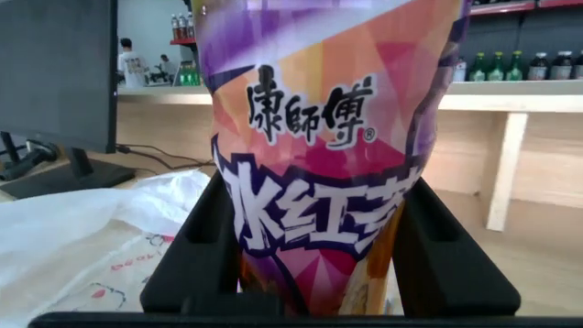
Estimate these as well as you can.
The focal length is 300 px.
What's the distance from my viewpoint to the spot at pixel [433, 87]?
6.5 cm
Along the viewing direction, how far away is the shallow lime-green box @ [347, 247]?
no shallow lime-green box visible
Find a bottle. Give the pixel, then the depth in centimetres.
[328, 156], 6.5 cm
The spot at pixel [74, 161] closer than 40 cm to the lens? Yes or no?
no
